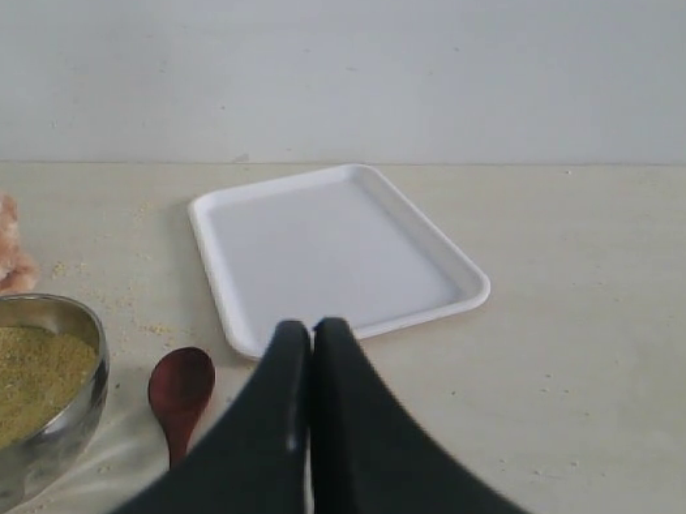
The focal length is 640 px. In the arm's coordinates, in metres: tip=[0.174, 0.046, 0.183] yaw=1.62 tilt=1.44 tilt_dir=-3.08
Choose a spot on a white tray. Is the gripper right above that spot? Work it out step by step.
White tray: pixel (308, 247)
Where the gripper would land: below the image
Offset right in the image: about -0.020 m
Offset up in the image: about 0.376 m
Image right, in the arm's axes = (cos(yaw), sin(yaw)) = (cos(1.62), sin(1.62)) = (-0.049, 0.999)
Image up, in the arm's axes = (-sin(yaw), cos(yaw)) = (-0.999, -0.049)
Move = offset right * image right + offset up * image up = -0.020 * (-0.049, 0.999) + 0.376 * (-0.999, -0.049) = (-0.375, -0.038) m
Goal = tip + move = (0.174, 0.046) + (-0.375, -0.038) = (-0.201, 0.008) m
Distance to move = sqrt((-0.375)^2 + (-0.038)^2) = 0.377 m
Lined up (within 0.02 m)? 0.377 >= 0.02, so no
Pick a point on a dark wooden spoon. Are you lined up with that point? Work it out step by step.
Dark wooden spoon: pixel (180, 386)
Where the gripper would land: below the image
Offset right in the image: about -0.099 m
Offset up in the image: about 0.208 m
Image right, in the arm's axes = (cos(yaw), sin(yaw)) = (cos(1.62), sin(1.62)) = (-0.049, 0.999)
Image up, in the arm's axes = (-sin(yaw), cos(yaw)) = (-0.999, -0.049)
Move = offset right * image right + offset up * image up = -0.099 * (-0.049, 0.999) + 0.208 * (-0.999, -0.049) = (-0.203, -0.109) m
Goal = tip + move = (0.174, 0.046) + (-0.203, -0.109) = (-0.029, -0.063) m
Distance to move = sqrt((-0.203)^2 + (-0.109)^2) = 0.230 m
Lined up (within 0.02 m)? 0.230 >= 0.02, so no
